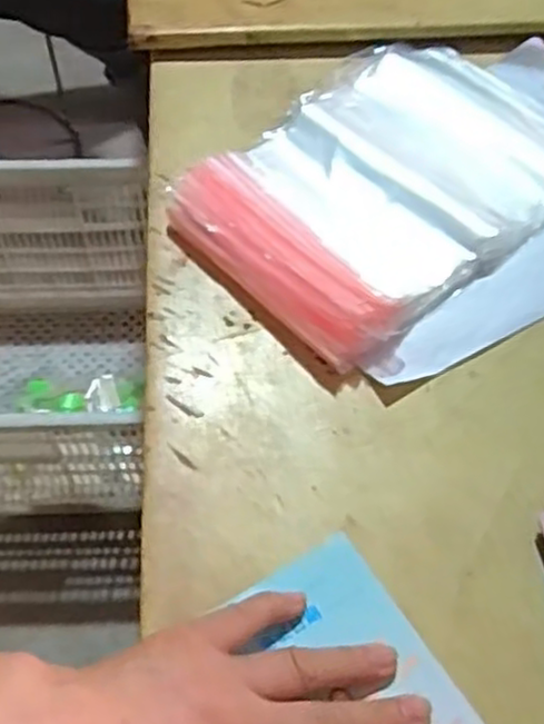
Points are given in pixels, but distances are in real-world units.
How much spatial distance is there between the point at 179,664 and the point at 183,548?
3.35 inches

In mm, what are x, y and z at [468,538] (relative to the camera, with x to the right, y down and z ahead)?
(105, 95, 438)

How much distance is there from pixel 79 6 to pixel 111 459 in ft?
2.07

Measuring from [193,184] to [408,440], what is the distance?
219mm

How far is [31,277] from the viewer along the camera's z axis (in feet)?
4.58

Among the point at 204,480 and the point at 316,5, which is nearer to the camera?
the point at 204,480

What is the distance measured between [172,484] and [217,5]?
420 millimetres

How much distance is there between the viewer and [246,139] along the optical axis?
0.61 meters

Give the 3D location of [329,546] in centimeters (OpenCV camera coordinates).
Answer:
(3.1, 9.9, 43.6)

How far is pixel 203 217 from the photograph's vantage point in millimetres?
525

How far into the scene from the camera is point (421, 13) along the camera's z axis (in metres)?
0.66

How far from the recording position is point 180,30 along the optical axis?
641mm

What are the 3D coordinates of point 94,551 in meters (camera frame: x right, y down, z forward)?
(-0.268, 0.285, 1.227)

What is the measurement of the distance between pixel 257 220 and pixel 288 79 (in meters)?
0.19

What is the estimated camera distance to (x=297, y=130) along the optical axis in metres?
0.59

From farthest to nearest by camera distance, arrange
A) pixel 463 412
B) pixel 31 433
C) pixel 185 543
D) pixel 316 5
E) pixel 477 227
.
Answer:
pixel 31 433 > pixel 316 5 > pixel 477 227 > pixel 463 412 > pixel 185 543

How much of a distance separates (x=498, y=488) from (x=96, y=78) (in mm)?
1576

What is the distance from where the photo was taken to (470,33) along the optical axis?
66.1cm

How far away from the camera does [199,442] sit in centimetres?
46.7

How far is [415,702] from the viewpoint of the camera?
0.39m

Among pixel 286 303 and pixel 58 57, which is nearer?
pixel 286 303

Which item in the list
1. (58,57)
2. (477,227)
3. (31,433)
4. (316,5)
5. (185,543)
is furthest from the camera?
(58,57)

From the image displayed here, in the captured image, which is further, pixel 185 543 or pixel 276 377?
pixel 276 377
